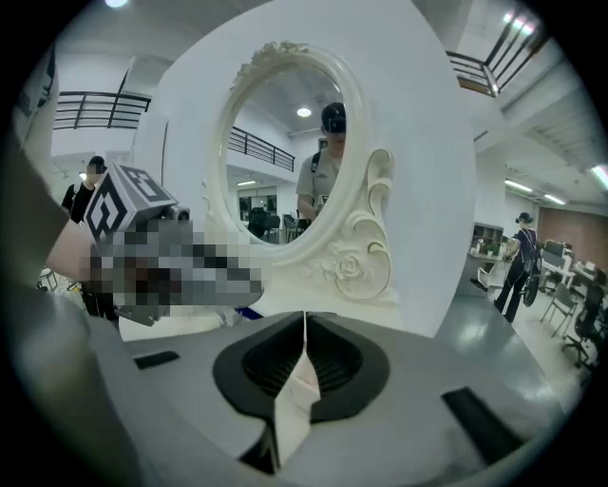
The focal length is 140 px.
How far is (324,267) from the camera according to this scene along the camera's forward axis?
1.062ft

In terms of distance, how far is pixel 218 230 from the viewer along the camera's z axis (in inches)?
18.86

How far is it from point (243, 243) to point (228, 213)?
134mm

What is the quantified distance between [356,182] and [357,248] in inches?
5.12

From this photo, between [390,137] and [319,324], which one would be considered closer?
[319,324]

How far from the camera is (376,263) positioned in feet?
0.878

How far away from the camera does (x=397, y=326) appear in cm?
22.8

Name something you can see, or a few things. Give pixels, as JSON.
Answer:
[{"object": "oval carved mirror", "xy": [284, 162]}, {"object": "person", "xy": [521, 257]}]

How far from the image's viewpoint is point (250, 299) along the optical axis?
129mm

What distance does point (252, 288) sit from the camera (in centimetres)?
13.2

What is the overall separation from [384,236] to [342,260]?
0.095 meters

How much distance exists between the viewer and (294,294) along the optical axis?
0.354 metres

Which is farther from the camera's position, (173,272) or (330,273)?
(330,273)

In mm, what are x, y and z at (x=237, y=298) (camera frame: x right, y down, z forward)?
(-63, 55, 123)

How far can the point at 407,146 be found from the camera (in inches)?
8.38

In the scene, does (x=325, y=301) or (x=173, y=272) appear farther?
(x=325, y=301)

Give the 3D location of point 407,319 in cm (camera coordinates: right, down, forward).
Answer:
(25.6, 19.8, 28.6)

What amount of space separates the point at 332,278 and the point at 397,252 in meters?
0.150
